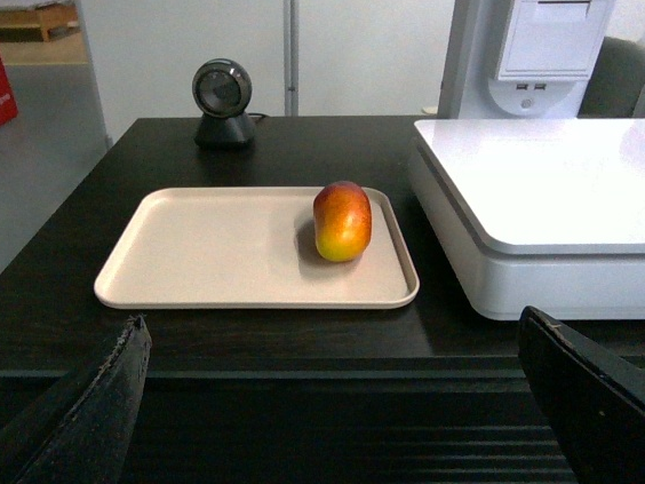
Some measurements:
For someone facing the lens head-on, which arm, left or right, would have to reach across their body to touch the flat beige rectangular tray at column 210, row 260? Format: JSON
Answer:
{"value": "left"}
After flipping this image so left swaps with right, is the flat beige rectangular tray at column 210, row 260 on the left or right? Format: JSON
Answer:
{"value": "right"}
